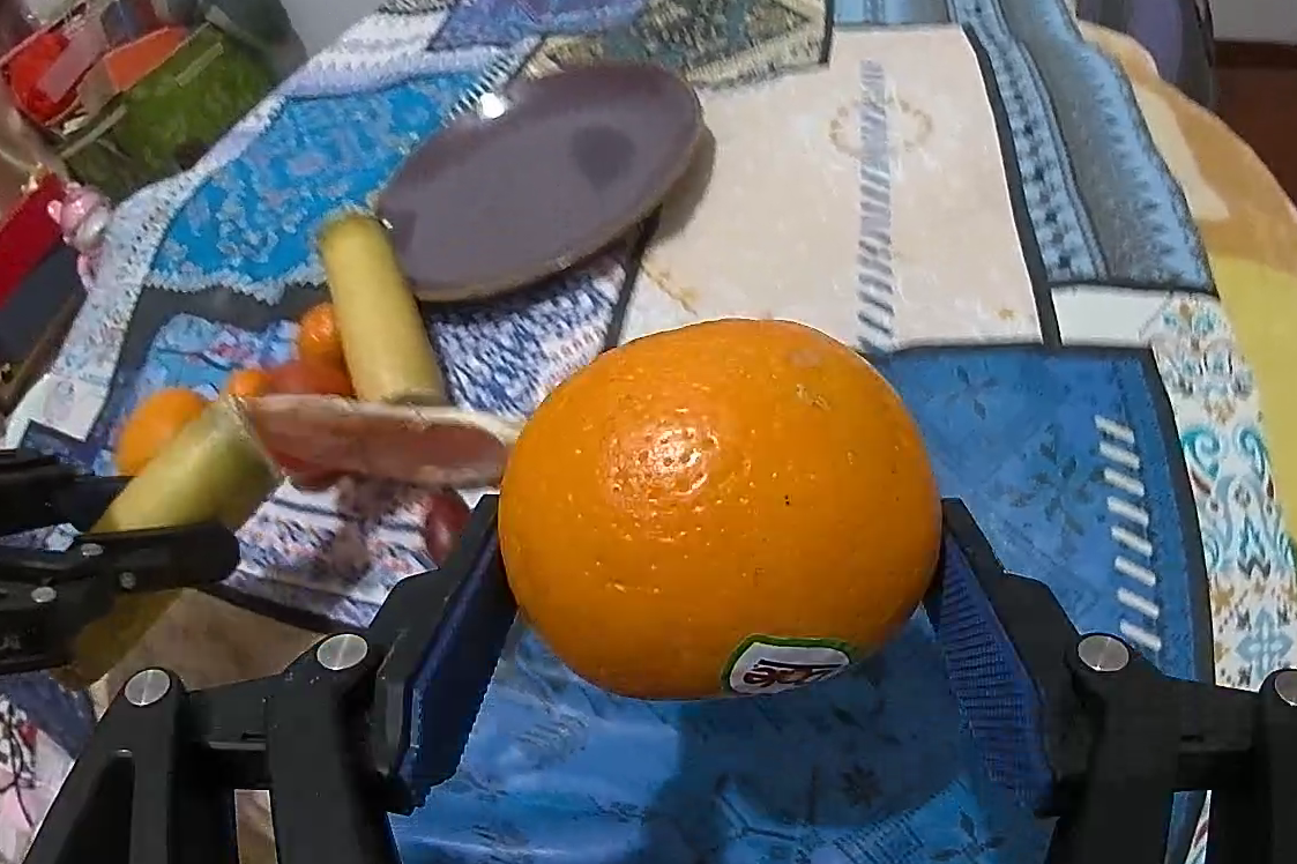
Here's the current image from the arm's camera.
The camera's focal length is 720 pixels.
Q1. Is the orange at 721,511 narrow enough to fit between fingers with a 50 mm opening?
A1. no

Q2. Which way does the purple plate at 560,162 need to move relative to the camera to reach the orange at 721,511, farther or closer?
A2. closer

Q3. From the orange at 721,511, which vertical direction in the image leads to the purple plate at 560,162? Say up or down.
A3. up

